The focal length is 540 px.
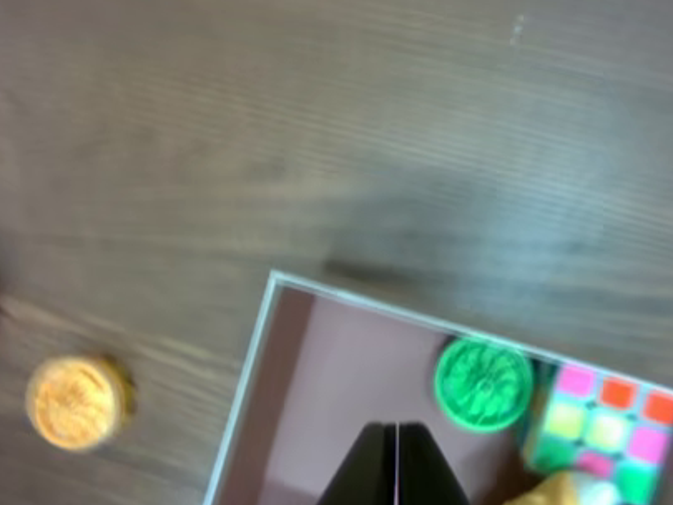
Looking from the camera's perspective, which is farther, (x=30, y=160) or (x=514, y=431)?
(x=30, y=160)

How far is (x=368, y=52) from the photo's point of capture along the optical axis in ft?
1.043

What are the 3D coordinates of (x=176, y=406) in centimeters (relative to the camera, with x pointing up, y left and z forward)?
(-9.3, 9.5, 33.4)

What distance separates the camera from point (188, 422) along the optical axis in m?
0.332

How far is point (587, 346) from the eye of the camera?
28.9 centimetres

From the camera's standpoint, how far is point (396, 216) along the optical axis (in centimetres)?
31.2

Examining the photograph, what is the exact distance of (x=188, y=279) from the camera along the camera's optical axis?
33.5cm

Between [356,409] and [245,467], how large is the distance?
72mm

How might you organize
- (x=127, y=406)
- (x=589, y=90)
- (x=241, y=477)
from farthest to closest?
(x=127, y=406), (x=589, y=90), (x=241, y=477)

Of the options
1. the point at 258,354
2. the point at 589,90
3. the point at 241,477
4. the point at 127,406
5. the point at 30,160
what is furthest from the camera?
the point at 30,160

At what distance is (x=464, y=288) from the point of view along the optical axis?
0.303 metres

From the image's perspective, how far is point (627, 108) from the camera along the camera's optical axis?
0.289 m

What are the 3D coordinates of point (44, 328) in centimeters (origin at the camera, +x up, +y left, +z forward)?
(-4.7, 18.1, 35.2)

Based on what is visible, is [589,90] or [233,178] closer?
[589,90]

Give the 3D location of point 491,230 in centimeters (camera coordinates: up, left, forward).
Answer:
(1.3, -8.9, 30.1)

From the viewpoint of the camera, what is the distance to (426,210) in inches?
12.16

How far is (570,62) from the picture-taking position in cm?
29.5

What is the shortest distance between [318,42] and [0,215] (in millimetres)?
228

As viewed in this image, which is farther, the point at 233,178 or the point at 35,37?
the point at 35,37

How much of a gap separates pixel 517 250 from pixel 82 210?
0.873 feet

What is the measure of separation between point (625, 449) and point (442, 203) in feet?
0.512

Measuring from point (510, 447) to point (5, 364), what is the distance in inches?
12.34

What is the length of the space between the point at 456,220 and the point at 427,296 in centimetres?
4.7
